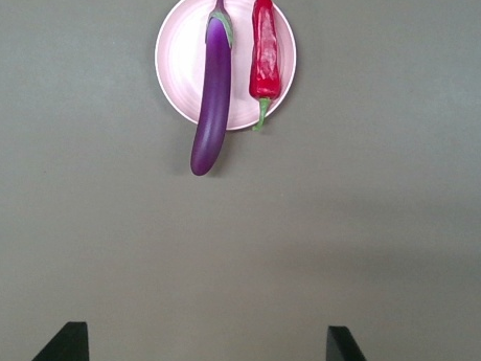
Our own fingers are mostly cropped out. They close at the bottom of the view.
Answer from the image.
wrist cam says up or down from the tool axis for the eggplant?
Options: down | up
up
